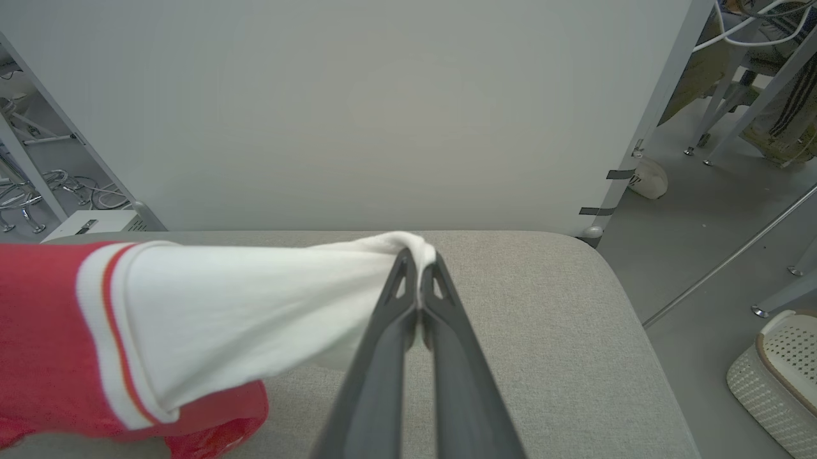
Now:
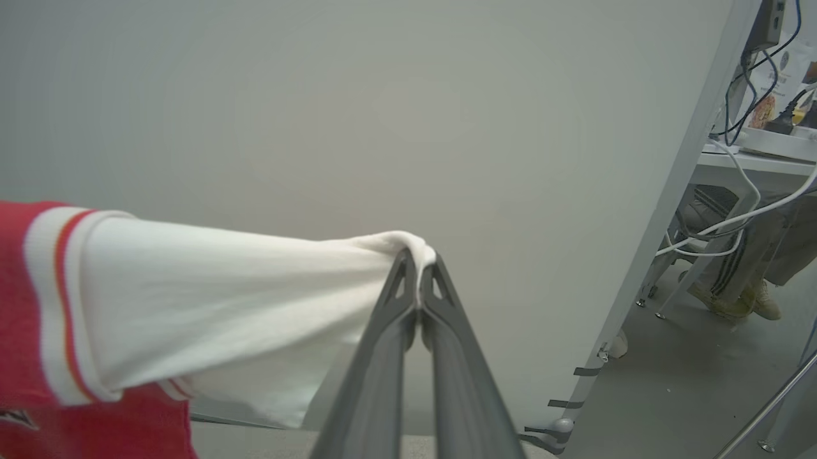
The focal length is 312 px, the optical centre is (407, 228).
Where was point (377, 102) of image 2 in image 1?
out of view
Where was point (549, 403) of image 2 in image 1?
[580, 211]
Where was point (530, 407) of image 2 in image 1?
[562, 216]
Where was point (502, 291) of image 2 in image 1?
[539, 91]
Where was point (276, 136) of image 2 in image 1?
out of view
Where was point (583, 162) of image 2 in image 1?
out of view
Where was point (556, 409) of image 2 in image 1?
[587, 217]
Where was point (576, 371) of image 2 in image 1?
[608, 174]
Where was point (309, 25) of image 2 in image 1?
out of view
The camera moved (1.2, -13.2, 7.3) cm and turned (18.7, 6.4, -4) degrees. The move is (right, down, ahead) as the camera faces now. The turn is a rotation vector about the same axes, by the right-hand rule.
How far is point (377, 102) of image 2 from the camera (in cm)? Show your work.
Same point in image 1: out of view, so can't triangulate
Depth by eye ≈ 37.9 cm
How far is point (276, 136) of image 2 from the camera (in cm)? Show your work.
Same point in image 1: out of view, so can't triangulate
Depth by eye ≈ 40.8 cm
